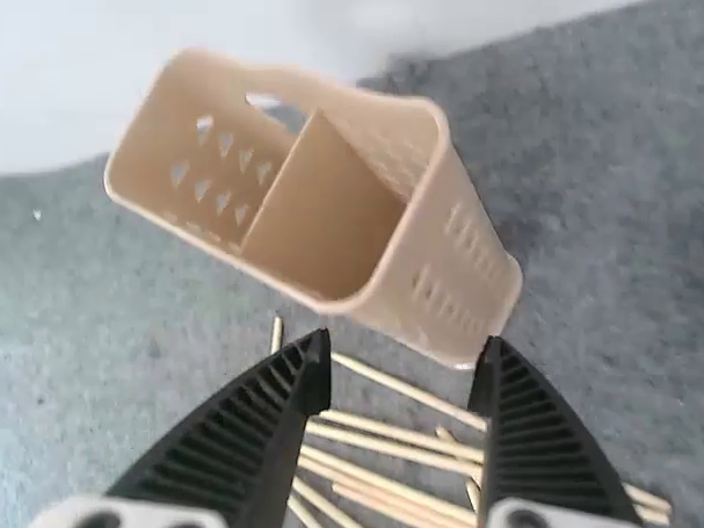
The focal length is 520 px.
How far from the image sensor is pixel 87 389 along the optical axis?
1.392 feet

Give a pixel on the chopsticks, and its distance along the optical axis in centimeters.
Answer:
(391, 450), 29.8 centimeters

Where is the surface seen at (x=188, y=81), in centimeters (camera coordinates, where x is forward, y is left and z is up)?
(26.7, 8.2, 9.2)

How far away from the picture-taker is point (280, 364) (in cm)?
11.4

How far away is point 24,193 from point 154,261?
22.4cm

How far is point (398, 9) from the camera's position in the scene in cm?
35.2

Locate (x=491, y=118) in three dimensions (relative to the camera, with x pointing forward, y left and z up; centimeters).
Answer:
(33.6, -9.0, 9.4)

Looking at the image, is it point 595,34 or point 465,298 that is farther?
point 595,34

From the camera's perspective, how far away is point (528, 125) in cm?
32.3

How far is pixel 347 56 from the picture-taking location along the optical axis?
394mm

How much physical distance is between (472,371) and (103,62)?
1.193ft

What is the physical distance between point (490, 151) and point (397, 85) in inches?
3.66

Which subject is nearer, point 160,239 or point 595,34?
point 595,34

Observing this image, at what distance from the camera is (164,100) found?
266mm

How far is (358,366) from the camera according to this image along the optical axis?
1.052 feet

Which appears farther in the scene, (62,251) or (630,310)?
(62,251)

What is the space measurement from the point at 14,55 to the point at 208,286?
0.771 feet

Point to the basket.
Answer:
[323, 207]

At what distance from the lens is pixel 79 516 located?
0.236ft
